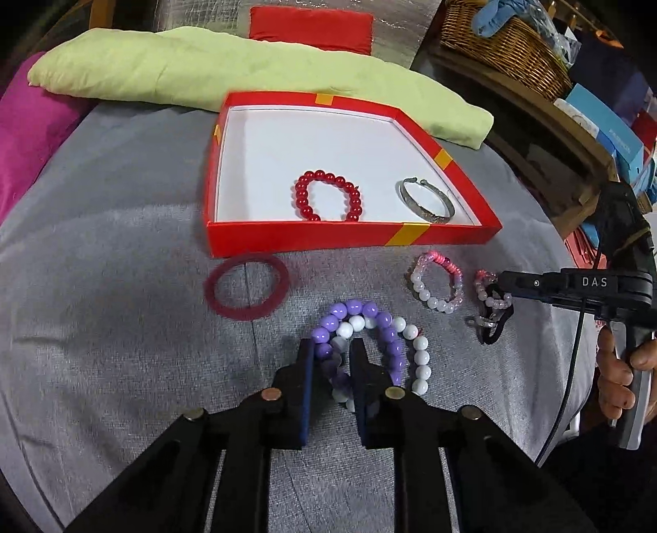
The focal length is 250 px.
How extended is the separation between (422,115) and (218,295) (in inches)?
17.15

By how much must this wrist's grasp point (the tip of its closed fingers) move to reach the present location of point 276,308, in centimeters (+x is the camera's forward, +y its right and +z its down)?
(0.9, -2.9, -1.9)

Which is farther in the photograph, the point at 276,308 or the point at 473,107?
the point at 473,107

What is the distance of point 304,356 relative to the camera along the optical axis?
105 millimetres

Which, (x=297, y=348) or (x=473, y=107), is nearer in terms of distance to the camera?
(x=297, y=348)

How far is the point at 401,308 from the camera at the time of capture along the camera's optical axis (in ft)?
0.527

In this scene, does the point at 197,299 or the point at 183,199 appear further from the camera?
the point at 183,199

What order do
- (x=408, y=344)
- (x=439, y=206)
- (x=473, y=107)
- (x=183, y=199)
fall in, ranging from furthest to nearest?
(x=473, y=107)
(x=439, y=206)
(x=183, y=199)
(x=408, y=344)

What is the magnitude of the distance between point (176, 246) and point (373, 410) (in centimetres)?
15.2

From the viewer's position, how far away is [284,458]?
0.099 m

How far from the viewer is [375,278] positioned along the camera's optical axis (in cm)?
16.8

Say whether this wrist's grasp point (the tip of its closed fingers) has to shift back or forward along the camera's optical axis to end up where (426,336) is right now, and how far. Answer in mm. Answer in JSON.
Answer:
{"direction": "forward", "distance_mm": 22}

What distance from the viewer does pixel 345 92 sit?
1.015 ft

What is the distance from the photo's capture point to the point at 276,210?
0.583 feet

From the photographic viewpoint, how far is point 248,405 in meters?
0.072

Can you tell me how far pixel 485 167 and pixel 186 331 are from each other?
56.4 centimetres

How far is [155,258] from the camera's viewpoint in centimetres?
13.7

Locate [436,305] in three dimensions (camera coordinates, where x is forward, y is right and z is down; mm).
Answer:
(163, 75, 17)

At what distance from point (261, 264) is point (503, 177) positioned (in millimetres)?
544

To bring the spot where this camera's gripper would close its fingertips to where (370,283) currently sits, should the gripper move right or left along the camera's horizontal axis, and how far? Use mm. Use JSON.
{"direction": "right", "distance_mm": 28}

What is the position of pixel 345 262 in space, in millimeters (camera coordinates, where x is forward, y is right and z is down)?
(170, 12, -13)

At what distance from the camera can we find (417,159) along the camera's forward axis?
28.7 centimetres

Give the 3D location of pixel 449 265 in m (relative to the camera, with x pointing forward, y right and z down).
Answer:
(0.188, 0.099, -0.013)

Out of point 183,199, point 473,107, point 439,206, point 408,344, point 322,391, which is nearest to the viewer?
point 322,391

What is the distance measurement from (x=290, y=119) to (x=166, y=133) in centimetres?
15.8

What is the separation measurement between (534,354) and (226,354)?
0.828 ft

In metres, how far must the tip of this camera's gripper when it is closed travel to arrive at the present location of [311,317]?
0.021
